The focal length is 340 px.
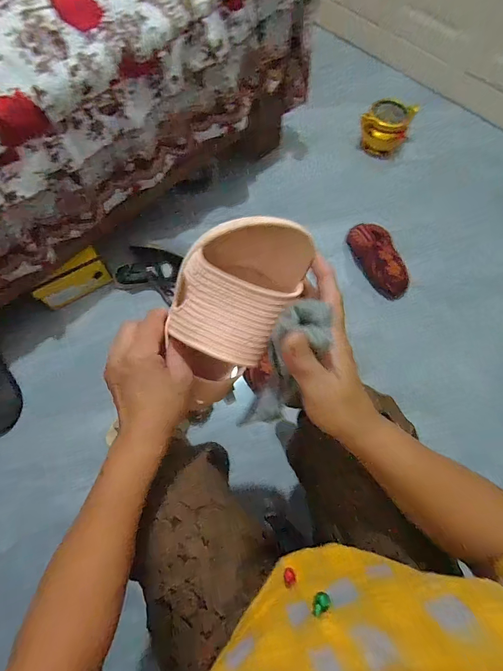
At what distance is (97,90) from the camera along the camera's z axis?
587mm

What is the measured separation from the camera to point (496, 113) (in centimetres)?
134.1

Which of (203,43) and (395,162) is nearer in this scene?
(203,43)

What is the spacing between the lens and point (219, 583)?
33.2cm

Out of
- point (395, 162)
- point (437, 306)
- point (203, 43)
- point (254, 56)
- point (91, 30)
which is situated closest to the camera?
point (91, 30)

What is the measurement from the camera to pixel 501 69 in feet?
4.21

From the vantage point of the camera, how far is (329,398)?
0.25 meters

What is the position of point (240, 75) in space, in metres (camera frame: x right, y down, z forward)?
(-0.026, -0.610, 0.787)

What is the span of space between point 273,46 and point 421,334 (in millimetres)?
843

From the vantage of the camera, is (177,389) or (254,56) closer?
(177,389)

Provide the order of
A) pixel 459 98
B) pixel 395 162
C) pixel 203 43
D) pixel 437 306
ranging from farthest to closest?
pixel 459 98 > pixel 395 162 > pixel 437 306 > pixel 203 43

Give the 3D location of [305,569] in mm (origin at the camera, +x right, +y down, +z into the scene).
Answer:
(55, 238, 341)

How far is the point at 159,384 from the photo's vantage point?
0.964ft

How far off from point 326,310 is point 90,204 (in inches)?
26.80

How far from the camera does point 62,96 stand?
22.06 inches

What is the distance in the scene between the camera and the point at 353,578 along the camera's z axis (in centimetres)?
30.1

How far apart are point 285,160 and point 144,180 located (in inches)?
22.52

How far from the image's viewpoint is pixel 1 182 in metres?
0.56

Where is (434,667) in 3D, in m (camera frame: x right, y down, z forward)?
(0.109, 0.198, 0.200)

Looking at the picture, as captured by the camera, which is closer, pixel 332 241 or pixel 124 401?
pixel 124 401

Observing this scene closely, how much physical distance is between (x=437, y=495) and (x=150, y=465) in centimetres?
24.2

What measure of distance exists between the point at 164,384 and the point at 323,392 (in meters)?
0.14

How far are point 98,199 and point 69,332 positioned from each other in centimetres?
36.5
